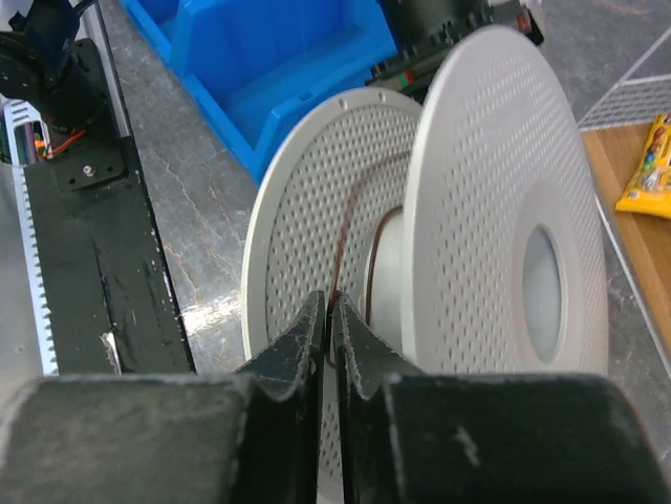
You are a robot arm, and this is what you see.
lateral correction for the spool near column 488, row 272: Right.
